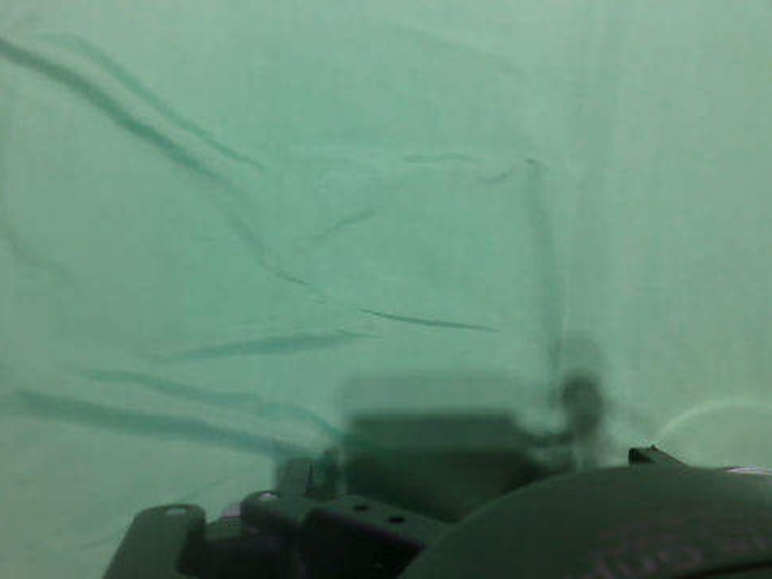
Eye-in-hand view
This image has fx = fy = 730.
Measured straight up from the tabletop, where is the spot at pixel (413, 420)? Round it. It's 0 centimeters up.
